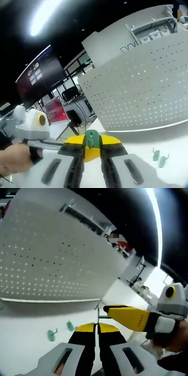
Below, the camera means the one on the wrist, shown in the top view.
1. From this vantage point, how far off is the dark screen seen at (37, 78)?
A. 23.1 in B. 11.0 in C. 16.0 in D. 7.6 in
A.
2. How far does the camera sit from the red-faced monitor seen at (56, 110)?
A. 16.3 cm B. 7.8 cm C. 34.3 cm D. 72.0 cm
D.
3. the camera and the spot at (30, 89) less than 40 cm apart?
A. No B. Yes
A.
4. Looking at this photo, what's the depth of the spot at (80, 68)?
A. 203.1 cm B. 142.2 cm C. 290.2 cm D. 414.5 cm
D.
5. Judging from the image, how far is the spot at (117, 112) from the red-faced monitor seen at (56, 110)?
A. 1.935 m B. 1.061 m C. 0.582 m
C.
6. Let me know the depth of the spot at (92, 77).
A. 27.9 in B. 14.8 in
B.
